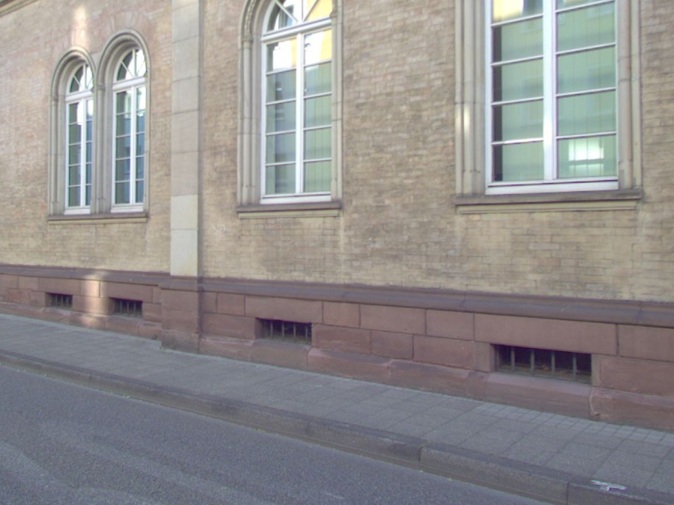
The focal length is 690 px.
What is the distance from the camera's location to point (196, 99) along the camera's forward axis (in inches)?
340

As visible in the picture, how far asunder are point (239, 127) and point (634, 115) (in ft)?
14.1

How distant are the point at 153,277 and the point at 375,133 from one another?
4.22 m

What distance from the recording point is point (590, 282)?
6055mm

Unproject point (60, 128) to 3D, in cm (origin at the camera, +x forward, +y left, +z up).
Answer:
(1138, 480, 209)

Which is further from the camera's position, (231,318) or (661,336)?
(231,318)

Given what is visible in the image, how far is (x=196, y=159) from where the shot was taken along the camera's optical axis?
862cm

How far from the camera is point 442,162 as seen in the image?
267 inches

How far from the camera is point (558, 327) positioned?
610cm

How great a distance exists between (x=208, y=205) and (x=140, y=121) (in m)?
2.67

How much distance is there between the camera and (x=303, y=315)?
25.0 ft

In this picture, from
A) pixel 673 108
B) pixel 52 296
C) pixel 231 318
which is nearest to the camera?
pixel 673 108

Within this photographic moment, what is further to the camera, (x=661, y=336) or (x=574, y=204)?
(x=574, y=204)

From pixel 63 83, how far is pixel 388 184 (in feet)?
23.3

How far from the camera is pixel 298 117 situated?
8.04 meters

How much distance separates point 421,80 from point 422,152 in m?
0.69

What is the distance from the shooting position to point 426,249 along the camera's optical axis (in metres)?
6.89

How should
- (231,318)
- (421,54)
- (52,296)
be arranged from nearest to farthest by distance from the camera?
1. (421,54)
2. (231,318)
3. (52,296)

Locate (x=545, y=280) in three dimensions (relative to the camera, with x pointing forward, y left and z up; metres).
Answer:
(6.29, -1.76, -0.23)

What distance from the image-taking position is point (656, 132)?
572 centimetres

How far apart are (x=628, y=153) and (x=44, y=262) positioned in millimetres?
9340

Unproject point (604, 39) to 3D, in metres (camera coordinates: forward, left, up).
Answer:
(6.58, -2.39, 1.88)
